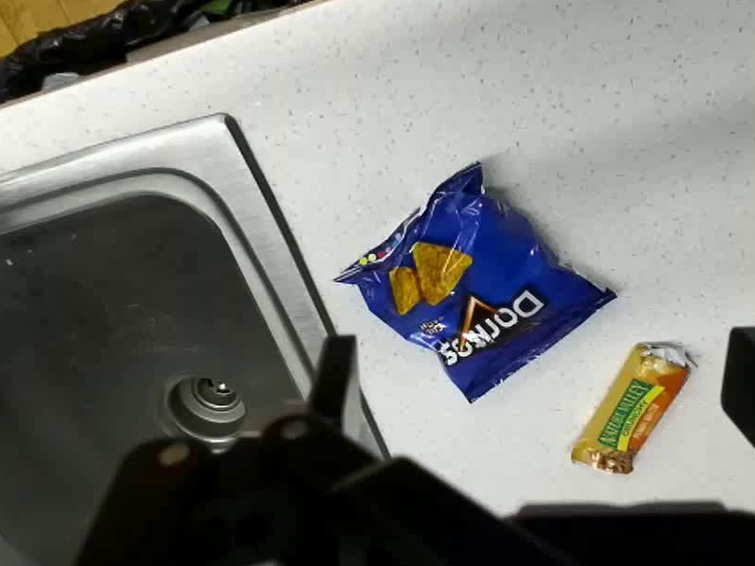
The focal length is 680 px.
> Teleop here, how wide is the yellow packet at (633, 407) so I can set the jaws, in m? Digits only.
0.044
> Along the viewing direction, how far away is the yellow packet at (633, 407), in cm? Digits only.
51.3
